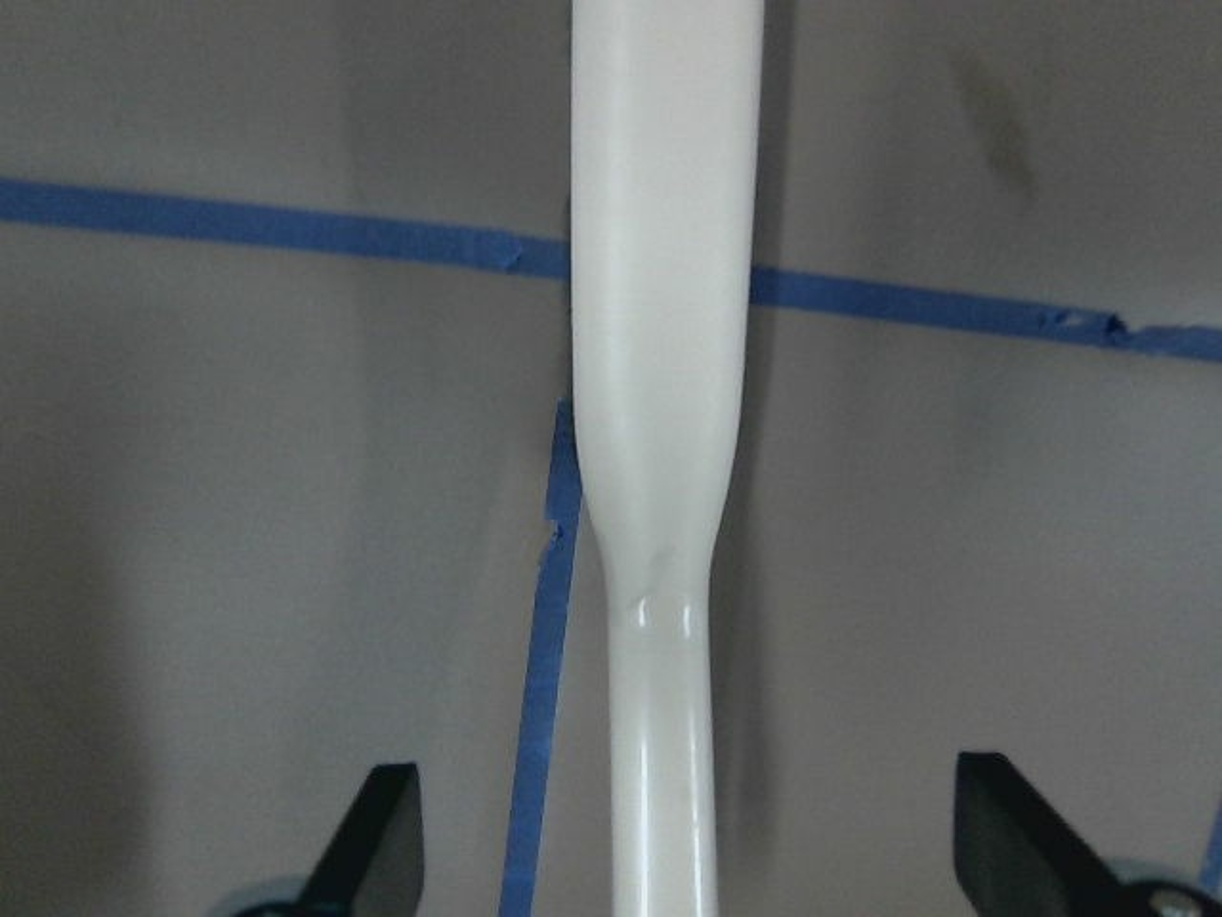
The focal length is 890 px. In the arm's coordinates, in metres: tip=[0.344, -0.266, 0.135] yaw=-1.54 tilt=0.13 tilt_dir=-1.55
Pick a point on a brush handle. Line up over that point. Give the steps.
Brush handle: pixel (663, 67)
Spot straight below the gripper: (633, 667)
Gap right in the picture ~ 0.008 m
Gap up in the picture ~ 0.139 m
Picture right, in the arm's axes = (cos(yaw), sin(yaw)) = (cos(-1.54), sin(-1.54)) = (0.031, -1.000)
Picture up, in the arm's axes = (-sin(yaw), cos(yaw)) = (1.000, 0.031)
Move = gap right * picture right + gap up * picture up = 0.008 * (0.031, -1.000) + 0.139 * (1.000, 0.031) = (0.139, -0.004) m
Target = tip + move = (0.344, -0.266) + (0.139, -0.004) = (0.483, -0.270) m
Distance to move = sqrt(0.139**2 + (-0.004)**2) = 0.139 m
Lined up before the move (within 0.02 m)? 0.139 >= 0.02, so no
